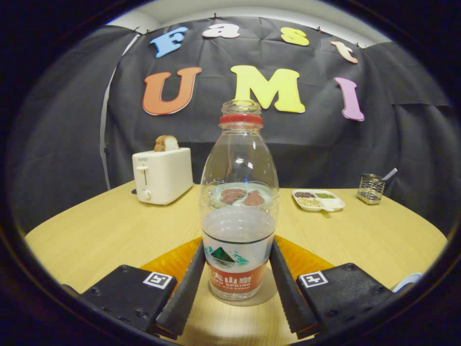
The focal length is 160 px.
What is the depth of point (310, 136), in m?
0.626
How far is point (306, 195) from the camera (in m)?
0.468
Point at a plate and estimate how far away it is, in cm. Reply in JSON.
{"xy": [333, 204], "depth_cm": 38.8}
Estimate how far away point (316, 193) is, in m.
0.491
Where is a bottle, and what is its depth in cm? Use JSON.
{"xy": [239, 185], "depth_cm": 9.9}
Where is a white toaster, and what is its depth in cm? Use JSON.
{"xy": [162, 167], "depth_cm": 37.6}
